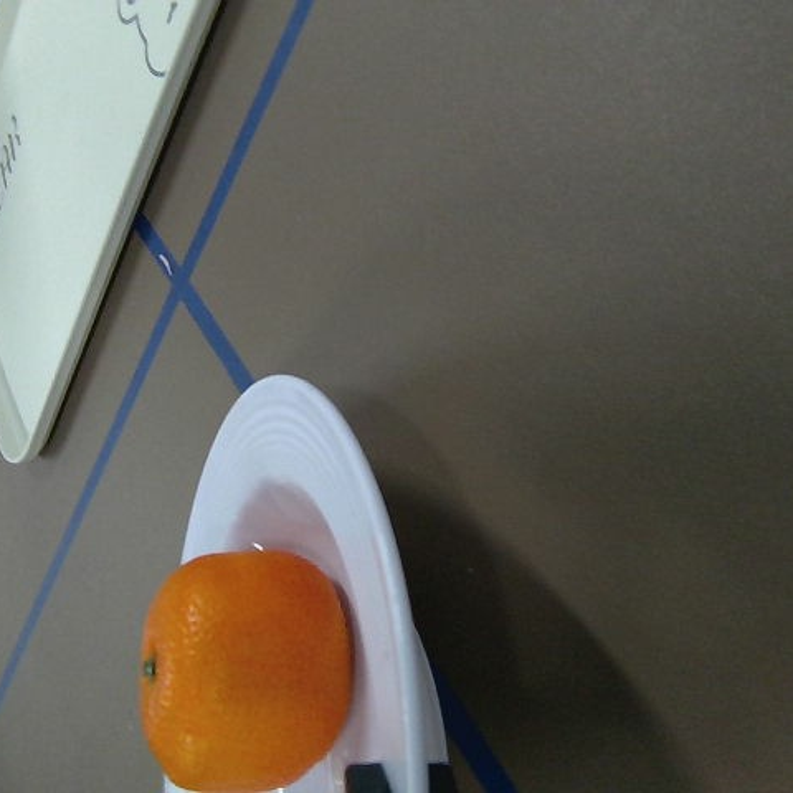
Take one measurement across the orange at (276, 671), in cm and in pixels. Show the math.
True size ~ 5.3 cm
Edges: (141, 671), (351, 671)
Apparent size = 351 - 141 = 210 px
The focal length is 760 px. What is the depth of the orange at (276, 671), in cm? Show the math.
Depth = focal length * true size / apparent size = 760 * 5.3 / 210 = 19.2 cm
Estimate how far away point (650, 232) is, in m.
0.188
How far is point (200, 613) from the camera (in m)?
0.187
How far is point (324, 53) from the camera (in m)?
0.283
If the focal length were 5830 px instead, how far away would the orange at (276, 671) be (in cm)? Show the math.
Depth = focal length * true size / apparent size = 5830 * 5.3 / 210 = 147.1 cm
